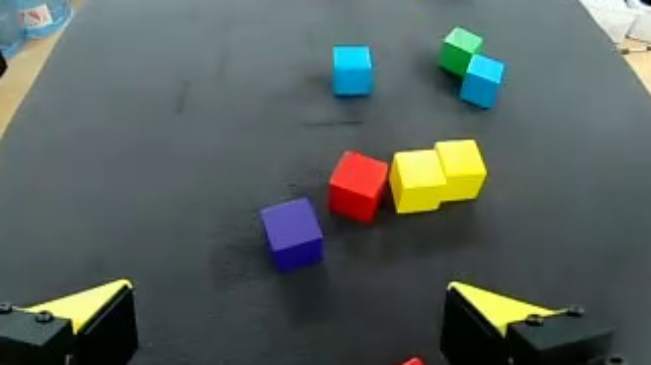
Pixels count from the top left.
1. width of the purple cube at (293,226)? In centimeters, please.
3.1 centimeters
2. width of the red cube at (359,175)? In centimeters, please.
3.3 centimeters
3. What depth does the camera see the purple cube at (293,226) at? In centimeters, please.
24.8 centimeters
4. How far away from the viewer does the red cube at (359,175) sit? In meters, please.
0.270 meters
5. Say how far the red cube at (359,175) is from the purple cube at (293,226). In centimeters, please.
5.6 centimeters
